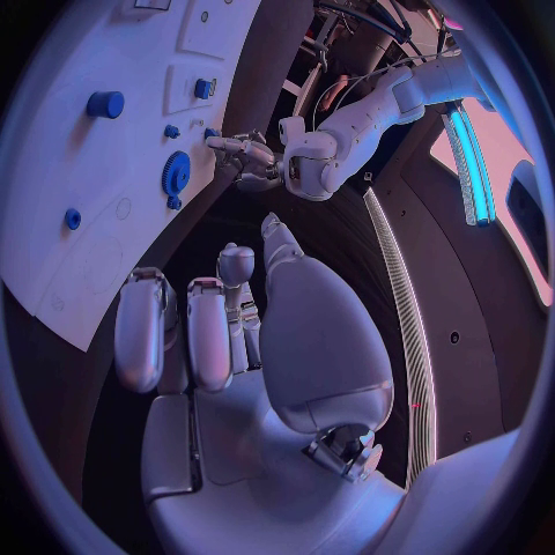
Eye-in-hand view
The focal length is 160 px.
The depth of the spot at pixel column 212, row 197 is 16.7 inches.
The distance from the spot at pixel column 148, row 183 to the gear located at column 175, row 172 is 1.8 inches.
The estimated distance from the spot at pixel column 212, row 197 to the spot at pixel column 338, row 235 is 43.4 inches.
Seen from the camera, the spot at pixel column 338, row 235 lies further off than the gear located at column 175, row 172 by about 41.4 inches.
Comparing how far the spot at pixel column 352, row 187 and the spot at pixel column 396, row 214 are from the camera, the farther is the spot at pixel column 352, row 187.
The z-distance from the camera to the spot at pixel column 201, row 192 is 13.5 inches.
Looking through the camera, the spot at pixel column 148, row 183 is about 6.2 inches away.
